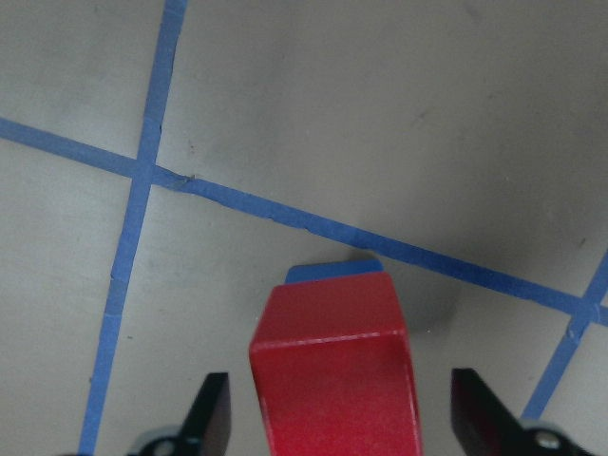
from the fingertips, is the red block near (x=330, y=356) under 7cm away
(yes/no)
yes
